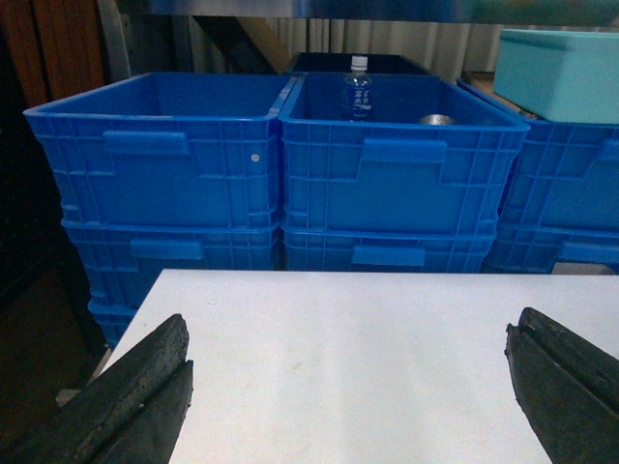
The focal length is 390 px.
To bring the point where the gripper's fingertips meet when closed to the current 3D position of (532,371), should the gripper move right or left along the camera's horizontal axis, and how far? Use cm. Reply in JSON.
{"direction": "right", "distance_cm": 4.2}

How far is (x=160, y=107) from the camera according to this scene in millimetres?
854

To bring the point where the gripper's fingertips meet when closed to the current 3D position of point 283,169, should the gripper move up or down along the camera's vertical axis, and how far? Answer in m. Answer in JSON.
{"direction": "up", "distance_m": 0.118}

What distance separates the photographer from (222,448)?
1.102 ft

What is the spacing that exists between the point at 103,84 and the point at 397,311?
72.5cm

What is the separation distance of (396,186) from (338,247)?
0.403ft

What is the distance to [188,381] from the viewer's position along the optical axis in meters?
0.099

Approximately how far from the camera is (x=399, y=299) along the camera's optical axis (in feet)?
1.696

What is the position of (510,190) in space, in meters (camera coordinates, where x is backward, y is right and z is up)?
(-0.574, 0.283, 0.073)

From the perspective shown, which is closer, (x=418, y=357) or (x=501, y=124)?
(x=418, y=357)

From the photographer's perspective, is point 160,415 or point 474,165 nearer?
point 160,415

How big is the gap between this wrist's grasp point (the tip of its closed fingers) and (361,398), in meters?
0.315

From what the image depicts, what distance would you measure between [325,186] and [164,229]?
0.233 m

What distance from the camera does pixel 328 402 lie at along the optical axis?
37.9 cm

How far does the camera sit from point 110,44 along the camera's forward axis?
0.741 meters

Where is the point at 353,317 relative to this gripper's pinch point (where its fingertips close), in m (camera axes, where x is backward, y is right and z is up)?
(-0.386, 0.036, -0.073)

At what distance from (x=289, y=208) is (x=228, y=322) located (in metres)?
0.176

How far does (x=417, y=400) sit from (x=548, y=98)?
41.9cm

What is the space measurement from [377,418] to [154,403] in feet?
1.061

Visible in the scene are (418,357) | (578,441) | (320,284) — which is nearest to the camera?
(578,441)

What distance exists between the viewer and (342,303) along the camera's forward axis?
50.8 cm

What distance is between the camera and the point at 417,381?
0.403 meters

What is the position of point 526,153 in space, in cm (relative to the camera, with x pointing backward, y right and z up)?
(-54.4, 29.2, 12.2)

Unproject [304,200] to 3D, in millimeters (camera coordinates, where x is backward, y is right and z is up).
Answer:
(-539, -19, 55)

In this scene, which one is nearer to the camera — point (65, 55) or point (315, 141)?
point (315, 141)

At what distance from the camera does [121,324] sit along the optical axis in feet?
2.132

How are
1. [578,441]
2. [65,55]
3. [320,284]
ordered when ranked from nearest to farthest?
[578,441], [320,284], [65,55]
